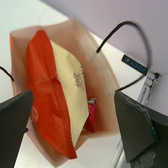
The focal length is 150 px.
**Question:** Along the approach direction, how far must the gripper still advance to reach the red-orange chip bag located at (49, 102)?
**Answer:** ~0.021 m

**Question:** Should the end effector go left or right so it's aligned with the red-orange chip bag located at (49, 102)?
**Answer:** left

